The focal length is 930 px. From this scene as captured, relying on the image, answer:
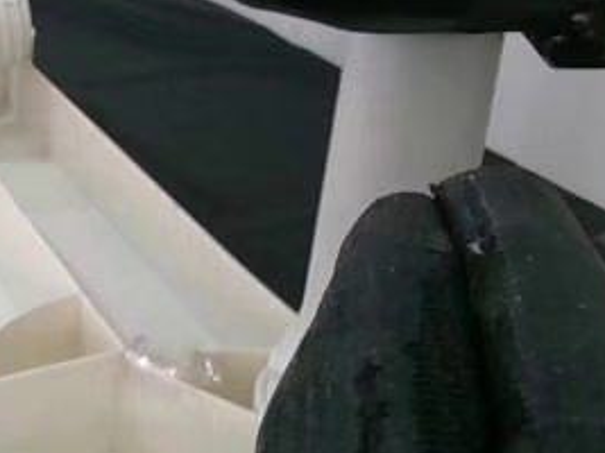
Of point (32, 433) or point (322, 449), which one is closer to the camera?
point (322, 449)

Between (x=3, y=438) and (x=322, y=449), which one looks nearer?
(x=322, y=449)

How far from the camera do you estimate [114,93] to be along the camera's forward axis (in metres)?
0.530

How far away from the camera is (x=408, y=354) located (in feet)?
0.220

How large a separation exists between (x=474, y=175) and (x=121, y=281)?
10.93 inches

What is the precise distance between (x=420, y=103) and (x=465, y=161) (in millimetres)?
20

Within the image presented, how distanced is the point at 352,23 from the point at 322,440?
115 mm

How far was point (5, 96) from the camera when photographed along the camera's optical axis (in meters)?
0.435

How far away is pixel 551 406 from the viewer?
0.061 m

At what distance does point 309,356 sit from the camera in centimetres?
7.5

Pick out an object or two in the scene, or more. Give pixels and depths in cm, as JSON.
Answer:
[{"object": "upright leg", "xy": [422, 109], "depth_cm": 20.1}]

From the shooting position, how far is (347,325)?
73 mm

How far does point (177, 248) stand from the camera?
342 millimetres

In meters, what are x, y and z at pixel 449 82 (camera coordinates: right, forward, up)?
(0.033, 0.198, 0.032)

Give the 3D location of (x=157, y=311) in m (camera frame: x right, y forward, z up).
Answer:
(-0.051, 0.338, -0.029)

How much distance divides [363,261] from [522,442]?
23 millimetres

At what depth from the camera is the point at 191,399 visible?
9.67 inches
